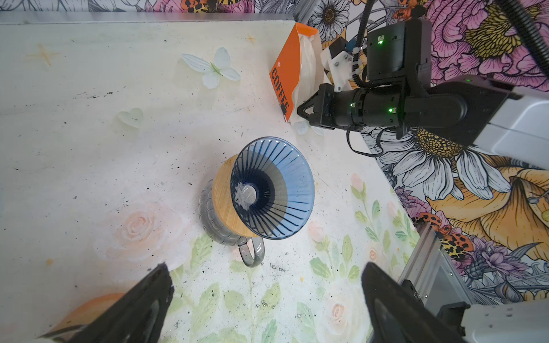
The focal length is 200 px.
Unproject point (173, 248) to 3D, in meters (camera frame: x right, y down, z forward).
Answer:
(-0.145, 0.103, 0.281)

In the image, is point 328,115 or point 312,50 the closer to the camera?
point 328,115

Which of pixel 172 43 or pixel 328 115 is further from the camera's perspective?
pixel 172 43

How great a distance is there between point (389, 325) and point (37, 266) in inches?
13.37

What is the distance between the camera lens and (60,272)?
0.221 meters

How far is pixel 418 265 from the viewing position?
535 mm

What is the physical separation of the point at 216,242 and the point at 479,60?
61.9cm

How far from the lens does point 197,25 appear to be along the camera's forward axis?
1.348 ft

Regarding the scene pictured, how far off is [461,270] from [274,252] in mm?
625

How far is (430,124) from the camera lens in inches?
9.38

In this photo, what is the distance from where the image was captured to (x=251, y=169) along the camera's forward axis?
0.245 m

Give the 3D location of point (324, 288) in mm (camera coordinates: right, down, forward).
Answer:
(94, 206, 382)

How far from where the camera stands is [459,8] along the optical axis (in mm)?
405

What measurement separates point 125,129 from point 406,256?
668mm

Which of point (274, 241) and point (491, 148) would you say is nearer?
point (491, 148)

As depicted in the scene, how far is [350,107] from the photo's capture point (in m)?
0.317

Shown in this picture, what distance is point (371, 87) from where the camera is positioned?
29.5cm

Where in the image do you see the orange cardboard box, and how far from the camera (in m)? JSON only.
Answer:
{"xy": [285, 65], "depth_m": 0.410}
